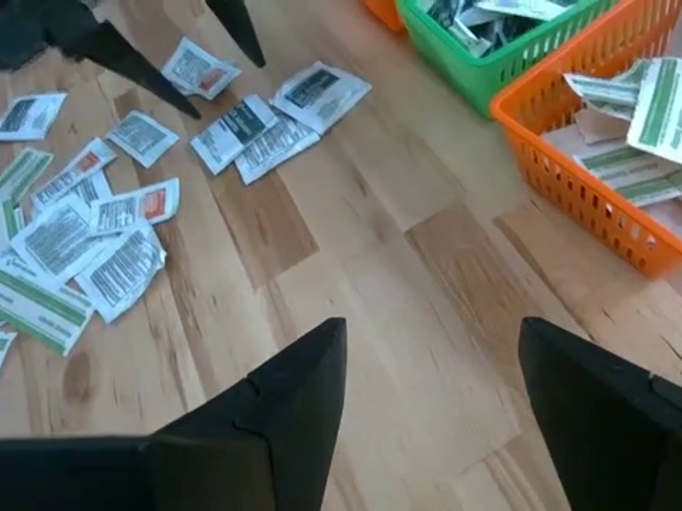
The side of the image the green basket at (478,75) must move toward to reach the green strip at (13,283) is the left.
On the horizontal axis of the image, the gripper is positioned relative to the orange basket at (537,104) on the left.
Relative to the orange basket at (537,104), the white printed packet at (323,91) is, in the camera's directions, 12.0 cm left, 3.8 cm up and 9.0 cm forward.
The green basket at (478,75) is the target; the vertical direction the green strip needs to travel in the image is up.
